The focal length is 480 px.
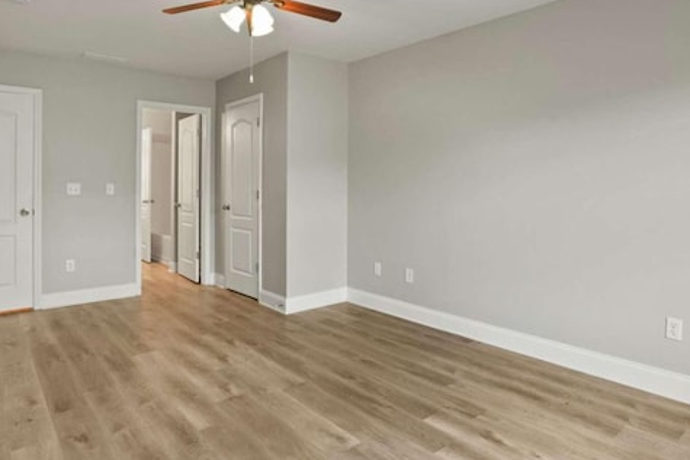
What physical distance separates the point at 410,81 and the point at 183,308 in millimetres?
3150

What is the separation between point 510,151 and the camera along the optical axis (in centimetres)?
354

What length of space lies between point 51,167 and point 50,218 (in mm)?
511

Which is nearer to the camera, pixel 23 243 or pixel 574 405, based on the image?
pixel 574 405

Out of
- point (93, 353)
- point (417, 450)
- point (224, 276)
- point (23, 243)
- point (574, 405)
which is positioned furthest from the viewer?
point (224, 276)

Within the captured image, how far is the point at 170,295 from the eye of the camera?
17.9ft

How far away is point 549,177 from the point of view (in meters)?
3.31

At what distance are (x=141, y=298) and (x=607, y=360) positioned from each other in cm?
454

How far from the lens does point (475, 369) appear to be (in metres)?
3.28

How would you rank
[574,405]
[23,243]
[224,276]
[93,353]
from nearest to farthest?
[574,405] → [93,353] → [23,243] → [224,276]

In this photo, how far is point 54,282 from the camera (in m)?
4.97

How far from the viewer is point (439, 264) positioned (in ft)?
13.6

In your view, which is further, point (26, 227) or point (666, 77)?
point (26, 227)

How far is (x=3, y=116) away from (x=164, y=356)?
117 inches

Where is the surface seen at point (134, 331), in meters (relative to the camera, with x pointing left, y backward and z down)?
(1.78, -4.16, 0.86)

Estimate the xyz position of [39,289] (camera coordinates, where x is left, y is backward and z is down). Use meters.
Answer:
(3.03, -4.89, 0.58)

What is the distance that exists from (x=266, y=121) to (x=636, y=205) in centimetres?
344

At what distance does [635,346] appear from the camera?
2.94 meters

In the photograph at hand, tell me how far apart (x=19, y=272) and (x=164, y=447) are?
11.2ft

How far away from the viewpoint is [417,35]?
3.99 meters

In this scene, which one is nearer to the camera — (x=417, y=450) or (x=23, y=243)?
(x=417, y=450)

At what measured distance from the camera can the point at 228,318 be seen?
453 centimetres

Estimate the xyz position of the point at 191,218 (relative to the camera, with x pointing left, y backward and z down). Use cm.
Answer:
(197, -620, -16)
